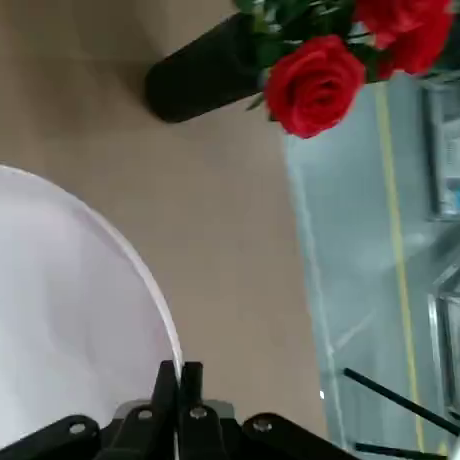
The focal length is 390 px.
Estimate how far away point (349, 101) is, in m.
0.374
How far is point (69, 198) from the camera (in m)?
0.153
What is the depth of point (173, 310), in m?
0.626
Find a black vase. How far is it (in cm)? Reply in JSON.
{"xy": [209, 74], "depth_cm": 48.8}
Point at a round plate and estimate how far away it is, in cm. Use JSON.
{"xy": [27, 317], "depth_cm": 18.6}
